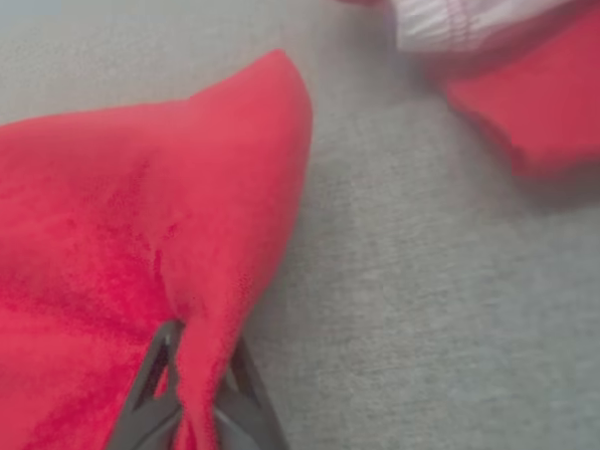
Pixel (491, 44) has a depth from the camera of 155 mm.
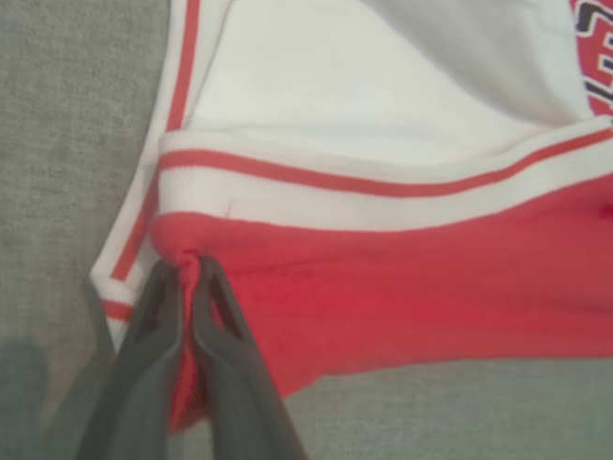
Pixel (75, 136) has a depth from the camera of 105 mm.
